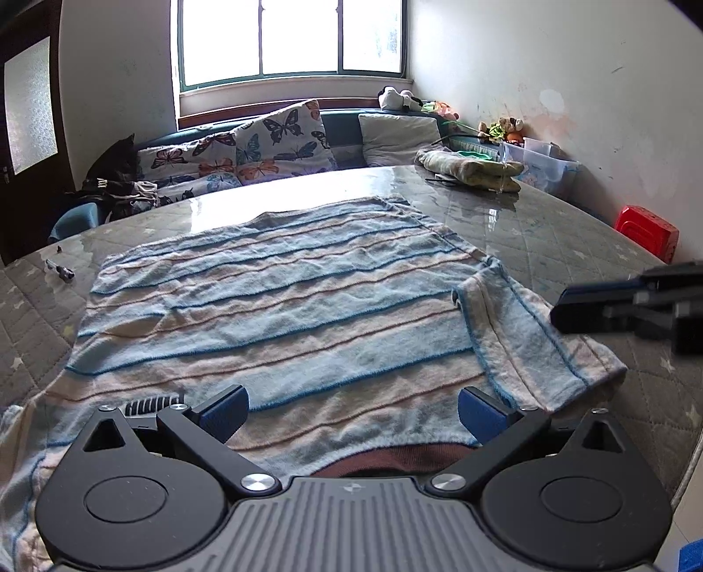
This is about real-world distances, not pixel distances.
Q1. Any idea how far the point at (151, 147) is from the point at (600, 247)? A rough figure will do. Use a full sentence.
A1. The actual distance between the point at (151, 147) and the point at (600, 247) is close to 209 cm.

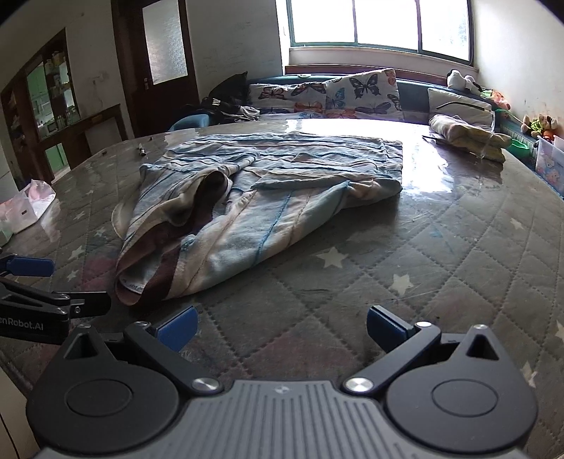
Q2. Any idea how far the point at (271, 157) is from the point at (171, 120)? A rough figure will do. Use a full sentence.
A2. The actual distance between the point at (271, 157) and the point at (171, 120) is close to 245 cm.

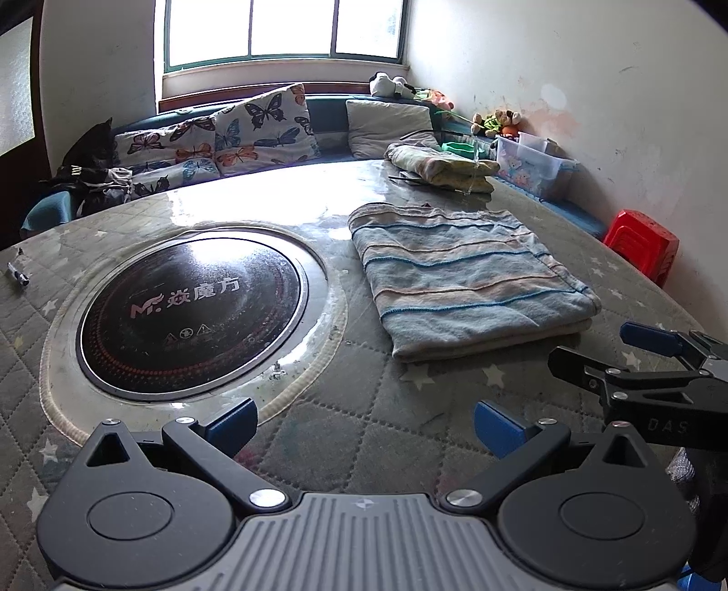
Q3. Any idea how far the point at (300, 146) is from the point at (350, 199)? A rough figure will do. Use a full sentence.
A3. The actual distance between the point at (300, 146) and the point at (350, 199) is close to 151 cm.

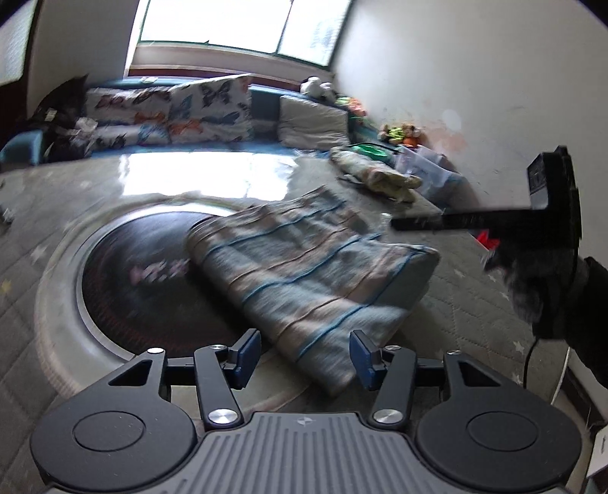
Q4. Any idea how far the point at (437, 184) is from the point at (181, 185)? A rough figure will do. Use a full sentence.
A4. The actual distance between the point at (437, 184) and the point at (181, 185) is close to 166 cm.

